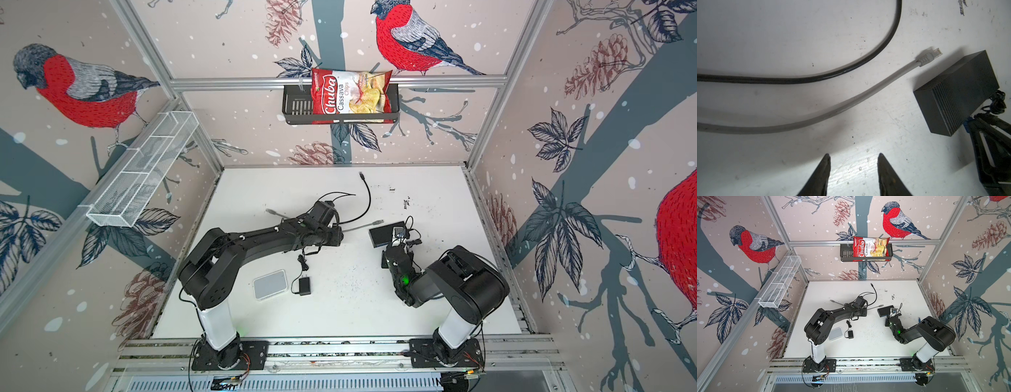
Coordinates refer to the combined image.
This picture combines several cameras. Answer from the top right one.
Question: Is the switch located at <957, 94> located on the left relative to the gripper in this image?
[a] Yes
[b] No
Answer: b

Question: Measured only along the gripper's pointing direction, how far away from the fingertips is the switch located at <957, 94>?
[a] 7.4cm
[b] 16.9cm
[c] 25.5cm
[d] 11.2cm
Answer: a

